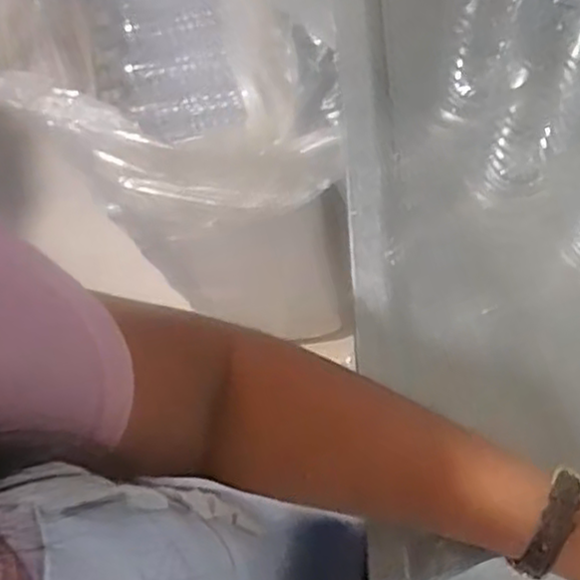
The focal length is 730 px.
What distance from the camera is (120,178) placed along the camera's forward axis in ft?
2.625

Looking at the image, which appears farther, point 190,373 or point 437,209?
point 437,209

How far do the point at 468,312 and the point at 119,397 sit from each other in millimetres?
287

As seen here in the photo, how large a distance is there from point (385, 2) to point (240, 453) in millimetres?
418

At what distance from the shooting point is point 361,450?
1.159ft

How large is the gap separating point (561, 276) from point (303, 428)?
257mm

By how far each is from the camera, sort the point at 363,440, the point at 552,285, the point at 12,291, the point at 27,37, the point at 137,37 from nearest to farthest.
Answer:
the point at 12,291
the point at 363,440
the point at 552,285
the point at 27,37
the point at 137,37

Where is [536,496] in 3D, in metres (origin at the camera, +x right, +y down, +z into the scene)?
(0.120, 0.100, 0.341)

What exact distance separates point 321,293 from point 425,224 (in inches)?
23.92

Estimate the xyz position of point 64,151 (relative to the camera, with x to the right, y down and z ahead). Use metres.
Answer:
(-0.229, -0.145, 0.814)

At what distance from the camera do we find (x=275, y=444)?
361mm

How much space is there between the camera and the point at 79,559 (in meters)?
0.223

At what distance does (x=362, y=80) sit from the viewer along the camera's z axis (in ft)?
1.967

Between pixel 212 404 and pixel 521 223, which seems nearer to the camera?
pixel 212 404

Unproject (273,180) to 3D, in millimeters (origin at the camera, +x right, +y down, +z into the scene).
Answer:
(-14, -116, 789)

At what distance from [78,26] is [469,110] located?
59.6 cm

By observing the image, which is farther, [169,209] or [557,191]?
[169,209]

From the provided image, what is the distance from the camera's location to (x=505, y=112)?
0.470 meters

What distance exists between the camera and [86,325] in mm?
298

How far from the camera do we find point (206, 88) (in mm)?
954

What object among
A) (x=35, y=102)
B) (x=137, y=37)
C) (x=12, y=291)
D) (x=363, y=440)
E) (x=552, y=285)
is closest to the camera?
(x=12, y=291)

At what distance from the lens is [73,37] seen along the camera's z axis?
0.957m
